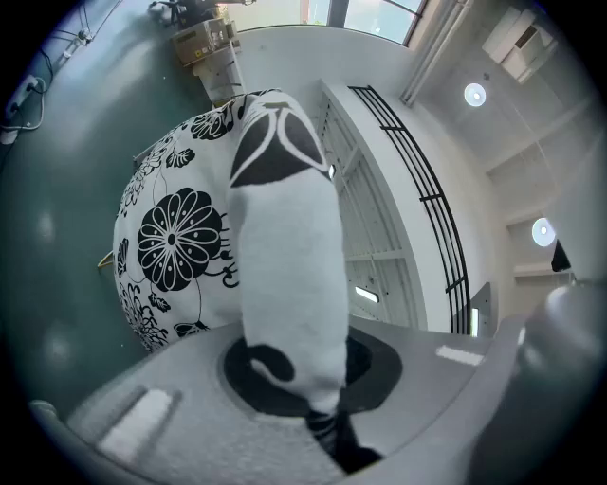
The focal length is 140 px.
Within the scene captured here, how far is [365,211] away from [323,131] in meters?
2.603

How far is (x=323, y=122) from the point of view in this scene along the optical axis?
302.0 centimetres

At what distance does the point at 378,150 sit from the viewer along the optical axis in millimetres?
1775

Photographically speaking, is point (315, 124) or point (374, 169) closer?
point (374, 169)

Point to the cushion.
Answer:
(285, 266)

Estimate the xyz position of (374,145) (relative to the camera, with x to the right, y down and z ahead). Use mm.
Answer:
(1039, -1420, 1775)

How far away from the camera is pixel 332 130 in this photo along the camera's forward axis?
289.2cm

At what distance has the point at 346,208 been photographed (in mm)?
3257

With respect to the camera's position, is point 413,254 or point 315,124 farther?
point 315,124

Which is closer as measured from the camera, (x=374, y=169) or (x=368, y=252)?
(x=374, y=169)

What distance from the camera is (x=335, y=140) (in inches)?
115.08

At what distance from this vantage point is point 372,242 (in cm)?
254.3

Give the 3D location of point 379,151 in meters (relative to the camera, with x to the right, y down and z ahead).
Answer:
(1.120, -1.331, 1.776)

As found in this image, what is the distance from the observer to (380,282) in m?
2.621

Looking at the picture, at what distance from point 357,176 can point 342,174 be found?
310 mm

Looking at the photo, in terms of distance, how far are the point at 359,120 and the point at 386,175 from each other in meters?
1.091

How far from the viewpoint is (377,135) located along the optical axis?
183.7 cm

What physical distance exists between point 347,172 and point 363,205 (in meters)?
0.731
